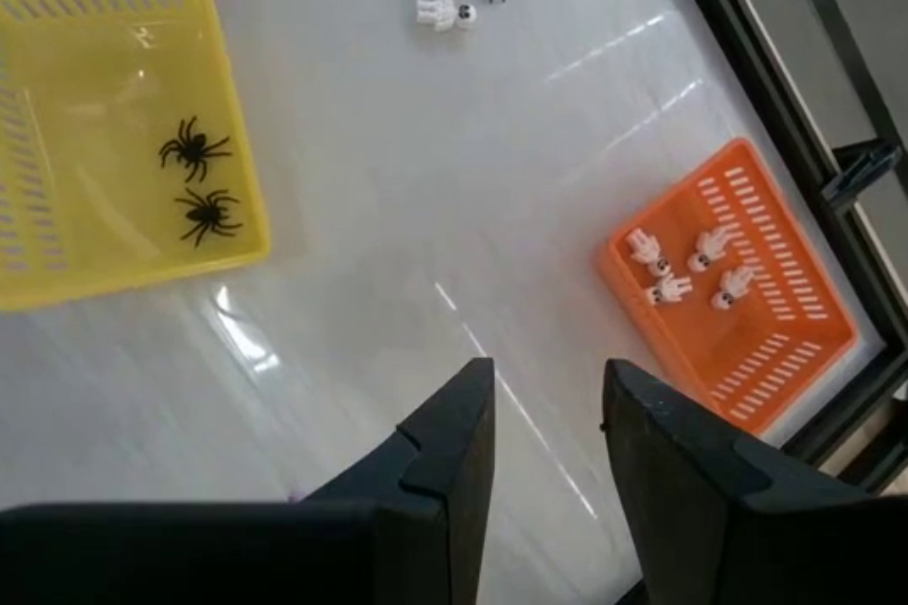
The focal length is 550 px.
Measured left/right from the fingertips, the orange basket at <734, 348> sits 14.5 cm to the right.
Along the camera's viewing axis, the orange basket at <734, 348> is 38.2 cm out.
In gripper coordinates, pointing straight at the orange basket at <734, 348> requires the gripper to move down.
